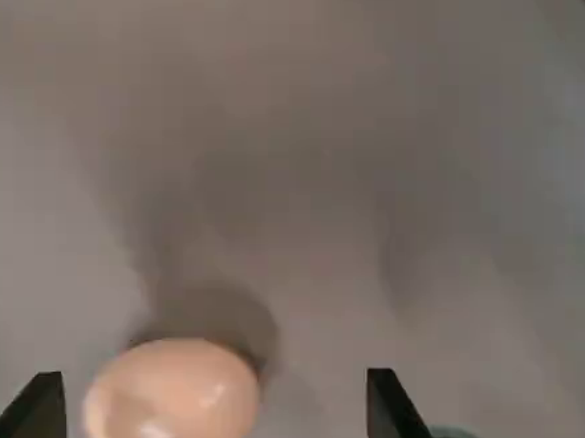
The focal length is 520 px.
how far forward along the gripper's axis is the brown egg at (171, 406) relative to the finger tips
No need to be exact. 7 mm.
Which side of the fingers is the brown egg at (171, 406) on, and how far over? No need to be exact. Left by 16 mm.
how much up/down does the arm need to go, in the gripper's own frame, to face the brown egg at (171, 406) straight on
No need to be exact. Down by 15 mm.
